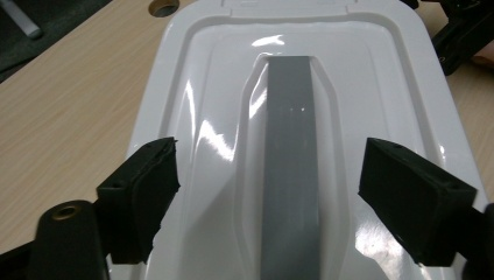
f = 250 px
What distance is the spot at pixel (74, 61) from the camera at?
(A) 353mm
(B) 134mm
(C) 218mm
A
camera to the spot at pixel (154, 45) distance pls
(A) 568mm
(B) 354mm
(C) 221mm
B
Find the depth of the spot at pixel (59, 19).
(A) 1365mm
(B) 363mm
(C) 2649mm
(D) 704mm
A
